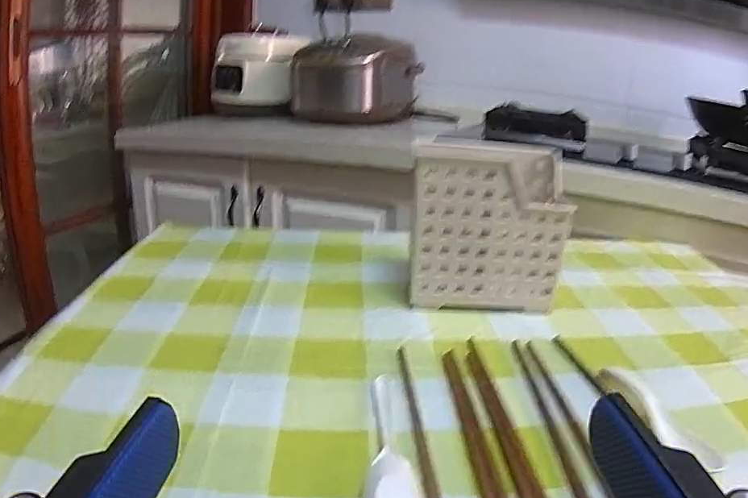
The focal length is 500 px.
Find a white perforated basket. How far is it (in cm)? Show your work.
Position in the image: (492, 221)
Opposite edges: (414, 223), (570, 229)
Span in the image = sqrt((570 - 414)^2 + (229 - 223)^2) = 156 px
True span: about 14.2 cm
Distance from the camera = focal length * true span / span in the image = 500 * 14.2 / 156 = 45.5 cm
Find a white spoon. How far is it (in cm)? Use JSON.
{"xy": [388, 497], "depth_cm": 23.1}
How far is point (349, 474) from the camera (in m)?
0.268
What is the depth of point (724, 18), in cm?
90.9
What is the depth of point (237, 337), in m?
0.403
